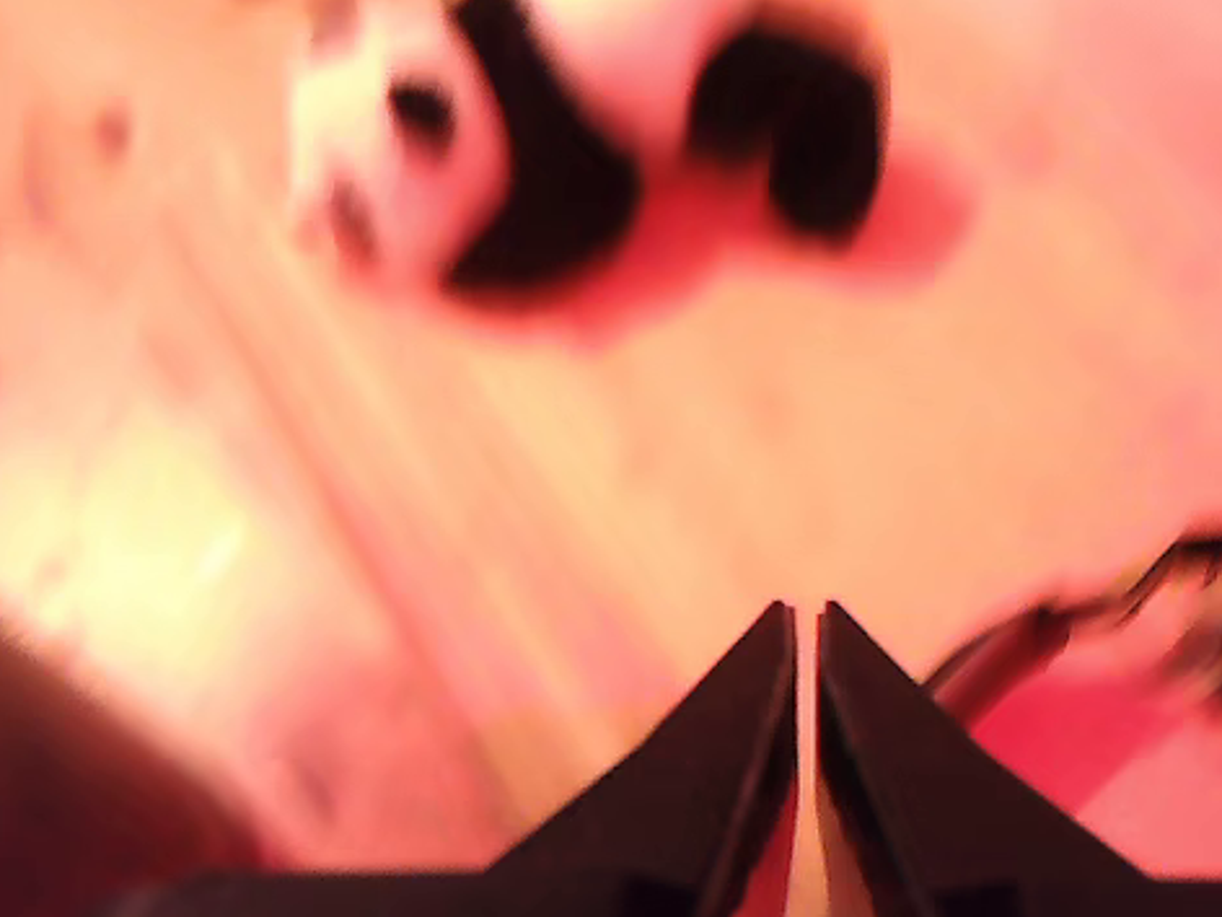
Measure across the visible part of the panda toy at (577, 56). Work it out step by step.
True size ≈ 14.7 cm
Endpoints: (291, 93), (810, 27)
Apparent size = √((810 - 291)² + (93 - 27)²) = 523 px
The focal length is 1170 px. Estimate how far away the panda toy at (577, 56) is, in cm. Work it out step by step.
Depth = focal length × true size / apparent size = 1170 × 14.7 / 523 = 32.9 cm
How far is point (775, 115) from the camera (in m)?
0.349
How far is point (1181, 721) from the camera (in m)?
0.285
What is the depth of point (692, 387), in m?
0.335
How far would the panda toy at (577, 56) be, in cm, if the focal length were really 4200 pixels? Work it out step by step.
Depth = focal length × true size / apparent size = 4200 × 14.7 / 523 = 118.0 cm
